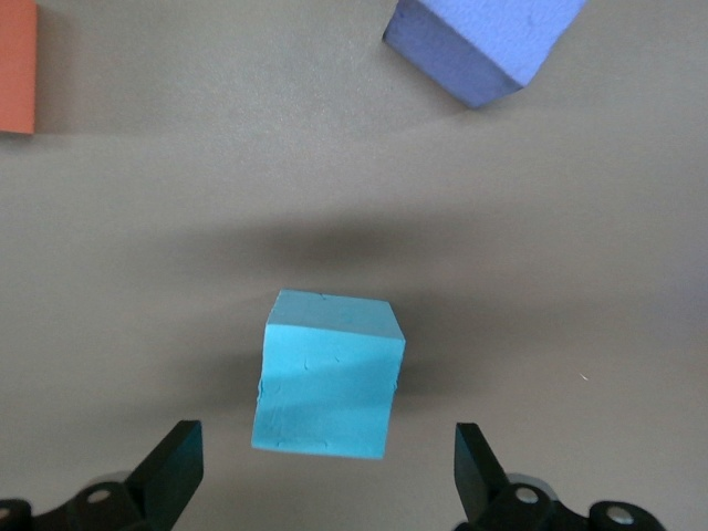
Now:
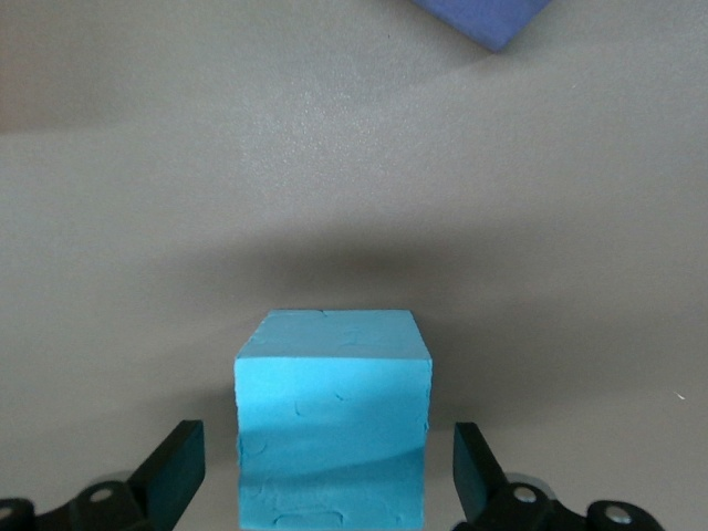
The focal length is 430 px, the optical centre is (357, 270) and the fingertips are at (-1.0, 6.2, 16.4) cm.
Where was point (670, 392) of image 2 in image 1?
[577, 373]
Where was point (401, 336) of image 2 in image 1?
[383, 321]
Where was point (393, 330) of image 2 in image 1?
[377, 315]
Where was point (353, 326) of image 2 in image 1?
[347, 309]
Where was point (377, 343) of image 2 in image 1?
[366, 324]
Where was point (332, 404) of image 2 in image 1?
[331, 364]
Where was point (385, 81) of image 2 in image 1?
[385, 122]
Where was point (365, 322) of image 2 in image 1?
[355, 307]
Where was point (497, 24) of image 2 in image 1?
[473, 93]
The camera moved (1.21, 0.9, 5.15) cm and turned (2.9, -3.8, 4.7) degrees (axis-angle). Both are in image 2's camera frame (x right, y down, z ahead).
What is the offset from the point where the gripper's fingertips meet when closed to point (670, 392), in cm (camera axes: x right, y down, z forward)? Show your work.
In image 1: (577, 373)
Lens distortion: small
Corrected for the turn = (577, 373) rotated by (-2.9, 3.8, -4.7) degrees = (627, 380)
Parallax in x = 627 - 670 = -43 px
Pixels from centre = 627 - 357 = 270 px
Depth = (focal length * move right - pixels from centre * move ahead) / parallax = (430 * 1.21 - 270 * 5.15) / (-43) = (520.3 - 1390.5) / (-43) = -870.2 / (-43) = 20.2 cm
Right of the camera ~ 14.9 cm
Down from the camera ~ 5.8 cm
From the fingertips = (right, down, depth) - fingertips = (14.9, 5.8, 20.2) - (-1.0, 6.2, 16.4) = (15.9, -0.4, 3.8) cm
If I closed now, would that point be between the fingertips? no
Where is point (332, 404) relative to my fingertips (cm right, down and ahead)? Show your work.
In image 1: (331, 364)
Lens distortion: small
Corrected for the turn = (331, 364) rotated by (-2.9, 3.8, -4.7) degrees = (368, 388)
Parallax in x = 368 - 332 = 36 px
Pixels from centre = 368 - 357 = 11 px
Depth = (focal length * move right - pixels from centre * move ahead) / parallax = (430 * 1.21 - 11 * 5.15) / 36 = (520.3 - 56.65) / 36 = 463.65 / 36 = 12.9 cm
Right of the camera = (x - centre x) * depth / focal length = (332 - 357) * 12.9 / 430 = -0.8 cm
Down from the camera = (y - centre y) * depth / focal length = (404 - 270) * 12.9 / 430 = 4.0 cm
From the fingertips = (right, down, depth) - fingertips = (-0.8, 4.0, 12.9) - (-1.0, 6.2, 16.4) = (0.2, -2.2, -3.5) cm
If I closed now, would that point be between the fingertips? no
